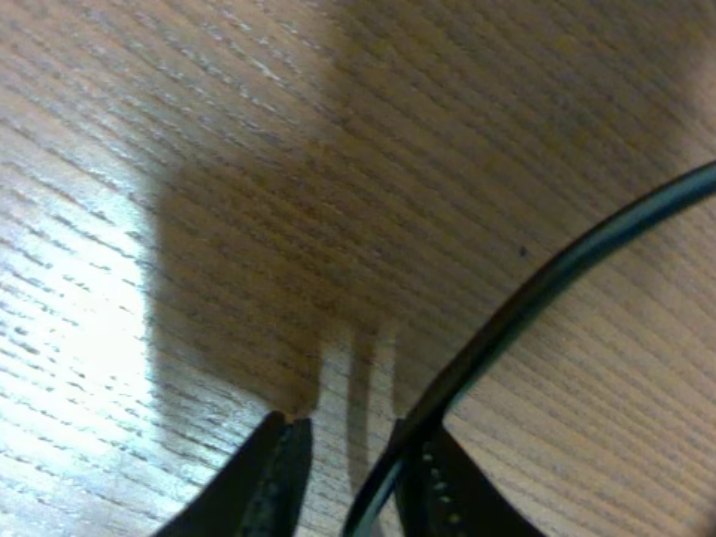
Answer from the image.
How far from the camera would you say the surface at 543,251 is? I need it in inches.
3.9 inches.
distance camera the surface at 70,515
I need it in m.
0.101 metres.
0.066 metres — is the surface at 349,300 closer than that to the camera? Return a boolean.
False
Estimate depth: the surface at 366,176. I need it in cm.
9.0 centimetres.
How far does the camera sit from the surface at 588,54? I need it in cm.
9.0 centimetres.
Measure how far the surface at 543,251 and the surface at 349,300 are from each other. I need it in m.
0.041 metres.
